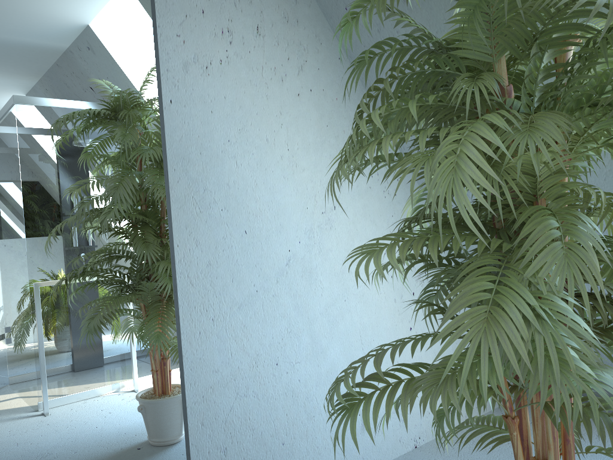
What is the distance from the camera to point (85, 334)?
161 cm

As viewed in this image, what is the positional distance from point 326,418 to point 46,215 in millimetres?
1324

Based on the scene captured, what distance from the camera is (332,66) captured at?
229 centimetres

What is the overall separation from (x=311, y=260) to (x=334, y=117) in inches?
24.9

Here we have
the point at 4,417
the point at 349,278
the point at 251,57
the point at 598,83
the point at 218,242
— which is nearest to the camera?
the point at 598,83

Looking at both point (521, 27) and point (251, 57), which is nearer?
point (521, 27)

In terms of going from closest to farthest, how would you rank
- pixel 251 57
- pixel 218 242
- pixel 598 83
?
pixel 598 83, pixel 218 242, pixel 251 57

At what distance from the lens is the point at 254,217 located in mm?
1998

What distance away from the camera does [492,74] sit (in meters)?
1.07

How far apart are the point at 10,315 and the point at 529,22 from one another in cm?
149

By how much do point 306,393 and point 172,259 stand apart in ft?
2.56

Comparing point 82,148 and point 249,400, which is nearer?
point 82,148

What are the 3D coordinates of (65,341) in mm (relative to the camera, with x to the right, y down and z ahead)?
(-715, 330, 1575)

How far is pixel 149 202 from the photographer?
1.76 m

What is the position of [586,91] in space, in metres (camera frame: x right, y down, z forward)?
(0.53, -0.26, 1.00)

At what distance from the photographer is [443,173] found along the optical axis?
0.82m

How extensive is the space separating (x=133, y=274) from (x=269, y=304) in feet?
1.75

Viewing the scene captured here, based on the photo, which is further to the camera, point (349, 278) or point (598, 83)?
point (349, 278)

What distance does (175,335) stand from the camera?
179 centimetres

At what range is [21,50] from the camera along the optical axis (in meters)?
1.54

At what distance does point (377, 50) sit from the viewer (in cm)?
223

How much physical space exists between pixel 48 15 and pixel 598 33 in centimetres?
147

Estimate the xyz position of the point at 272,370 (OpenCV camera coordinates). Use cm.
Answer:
(-13, 53, 201)
